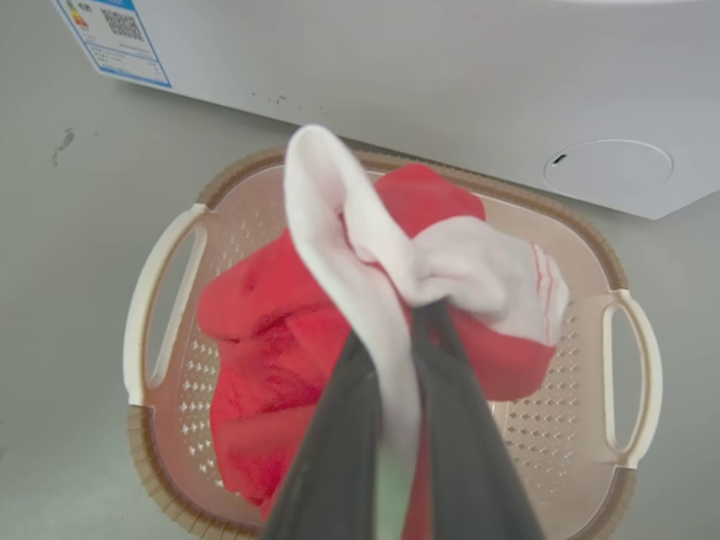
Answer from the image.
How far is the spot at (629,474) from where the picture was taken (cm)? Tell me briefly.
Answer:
The distance from the camera to the spot at (629,474) is 24.6 cm.
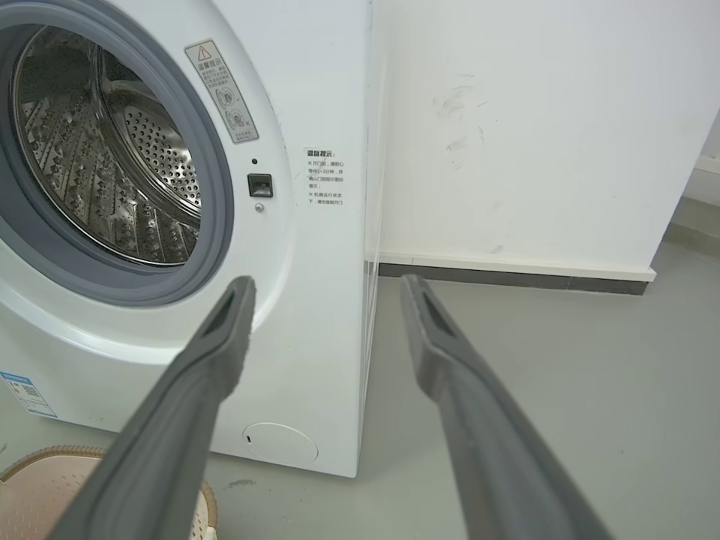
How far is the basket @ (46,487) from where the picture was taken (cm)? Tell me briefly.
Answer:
The distance from the camera to the basket @ (46,487) is 44.5 cm.
